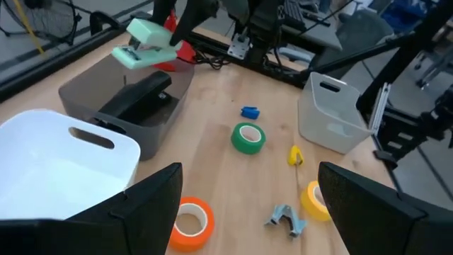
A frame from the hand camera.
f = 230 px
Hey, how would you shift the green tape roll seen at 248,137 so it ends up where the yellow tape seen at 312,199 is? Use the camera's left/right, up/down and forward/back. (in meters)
right: 0.096 m; down: 0.097 m; back: 0.071 m
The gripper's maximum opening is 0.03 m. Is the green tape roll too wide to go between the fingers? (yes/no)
yes
